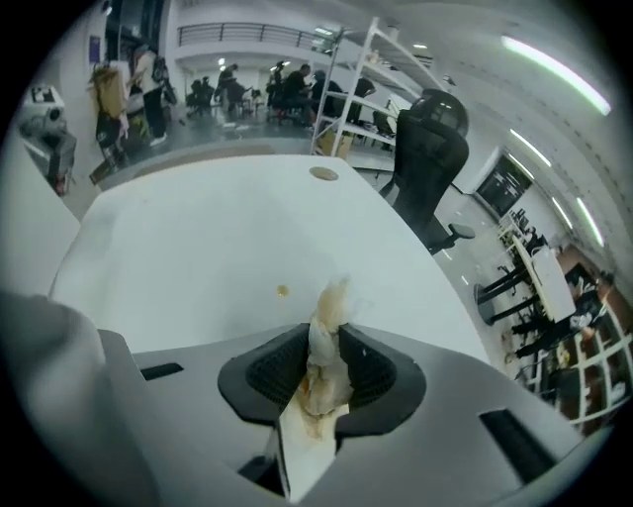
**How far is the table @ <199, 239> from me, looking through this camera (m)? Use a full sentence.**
Looking through the camera, the table @ <199, 239> is about 0.134 m away.

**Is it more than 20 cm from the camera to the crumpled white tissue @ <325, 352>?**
No

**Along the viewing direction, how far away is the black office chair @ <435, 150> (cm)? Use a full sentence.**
The black office chair @ <435, 150> appears at a camera distance of 41.6 cm.

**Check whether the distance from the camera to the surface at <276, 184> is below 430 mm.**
Yes

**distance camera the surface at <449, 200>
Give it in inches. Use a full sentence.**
From the lens, the surface at <449, 200> is about 116.2 in away.

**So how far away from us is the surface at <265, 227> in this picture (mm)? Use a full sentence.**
Seen from the camera, the surface at <265, 227> lies at a depth of 163 mm.

